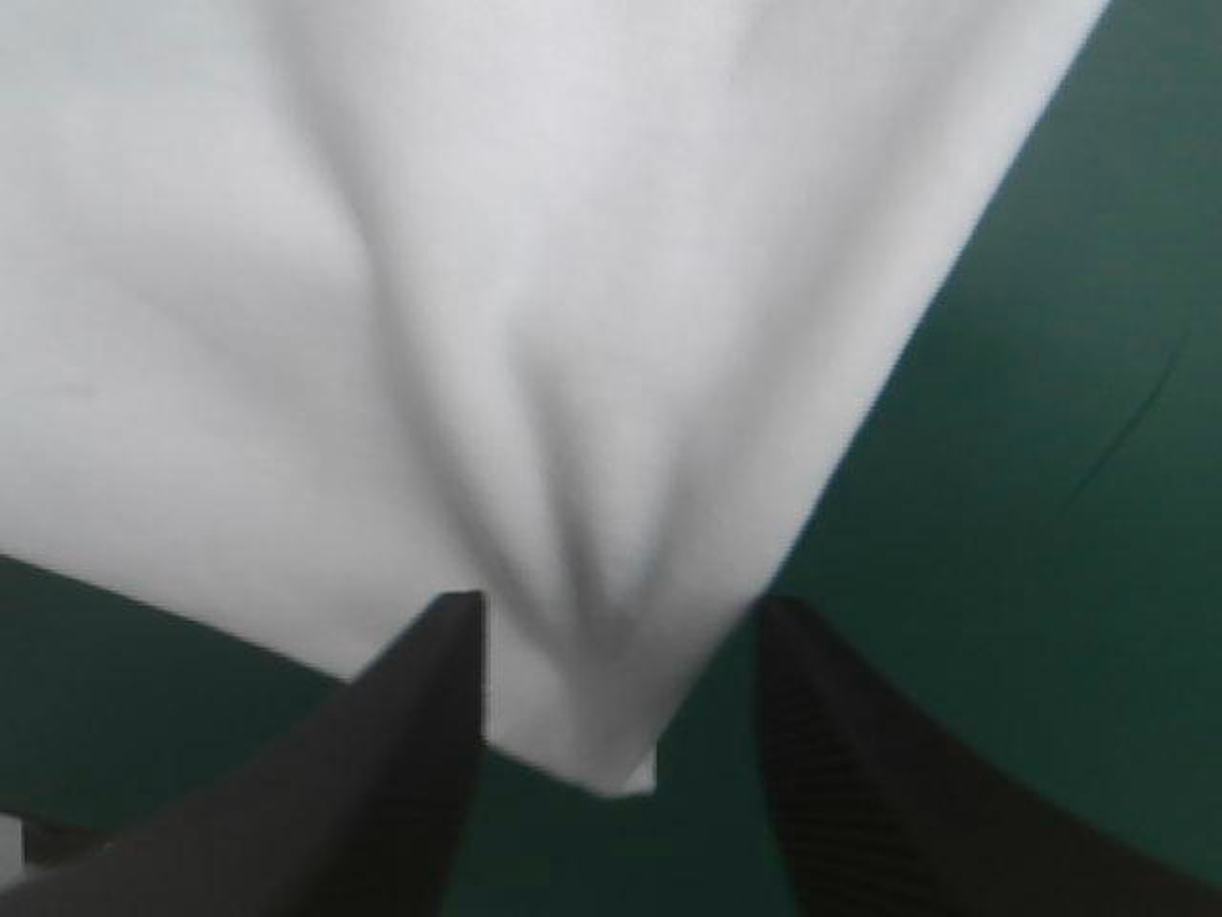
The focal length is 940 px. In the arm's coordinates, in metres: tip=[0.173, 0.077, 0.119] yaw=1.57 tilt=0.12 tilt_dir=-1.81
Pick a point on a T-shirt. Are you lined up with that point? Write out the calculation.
T-shirt: at (478, 287)
Spot straight below the gripper: (642, 538)
Offset right in the picture ≈ -0.028 m
Offset up in the picture ≈ 0.041 m
Picture right, in the arm's axes = (cos(yaw), sin(yaw)) = (cos(1.57), sin(1.57)) = (0.001, 1.000)
Picture up, in the arm's axes = (-sin(yaw), cos(yaw)) = (-1.000, 0.001)
Move = offset right × picture right + offset up × picture up = -0.028 × (0.001, 1.000) + 0.041 × (-1.000, 0.001) = (-0.041, -0.028) m
Target = tip + move = (0.173, 0.077) + (-0.041, -0.028) = (0.132, 0.049) m
Distance to move = √((-0.041)² + (-0.028)²) = 0.050 m
Lined up (within 0.02 m)? 0.050 ≥ 0.02, so no
